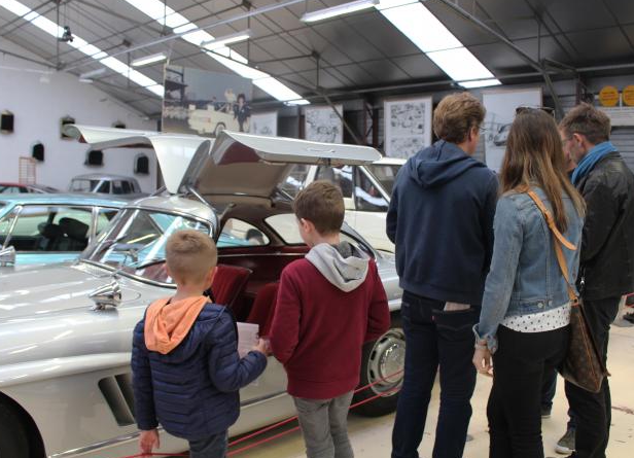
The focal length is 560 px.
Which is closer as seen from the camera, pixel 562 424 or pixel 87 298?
pixel 87 298

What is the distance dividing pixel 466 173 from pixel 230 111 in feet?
31.8

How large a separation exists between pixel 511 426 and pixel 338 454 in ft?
2.45

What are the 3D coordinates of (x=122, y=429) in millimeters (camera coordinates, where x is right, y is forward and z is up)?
(-899, 2587, -930)

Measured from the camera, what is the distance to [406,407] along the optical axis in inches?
106

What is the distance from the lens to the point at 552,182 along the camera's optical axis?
221 centimetres

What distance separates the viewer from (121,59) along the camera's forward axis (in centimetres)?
1985

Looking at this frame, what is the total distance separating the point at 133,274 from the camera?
325 cm

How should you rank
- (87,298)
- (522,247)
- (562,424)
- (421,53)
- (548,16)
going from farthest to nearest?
(421,53), (548,16), (562,424), (87,298), (522,247)

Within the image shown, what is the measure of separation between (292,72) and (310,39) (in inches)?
90.8

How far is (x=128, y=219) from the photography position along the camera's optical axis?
145 inches

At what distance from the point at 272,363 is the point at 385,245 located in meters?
4.67

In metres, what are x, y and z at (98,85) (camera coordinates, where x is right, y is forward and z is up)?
(-9.58, 24.39, 6.26)

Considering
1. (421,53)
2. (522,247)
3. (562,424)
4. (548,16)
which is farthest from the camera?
(421,53)

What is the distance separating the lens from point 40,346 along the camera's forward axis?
2418mm

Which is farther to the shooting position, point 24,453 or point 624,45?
point 624,45

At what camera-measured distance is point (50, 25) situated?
19.1 metres

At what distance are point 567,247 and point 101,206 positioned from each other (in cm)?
525

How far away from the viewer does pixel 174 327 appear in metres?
2.03

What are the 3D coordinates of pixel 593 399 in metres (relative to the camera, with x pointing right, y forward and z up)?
(1.31, 2.65, -0.81)

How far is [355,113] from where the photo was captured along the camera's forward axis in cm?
1703

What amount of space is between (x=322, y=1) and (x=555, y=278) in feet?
36.1

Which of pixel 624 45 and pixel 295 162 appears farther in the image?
pixel 624 45
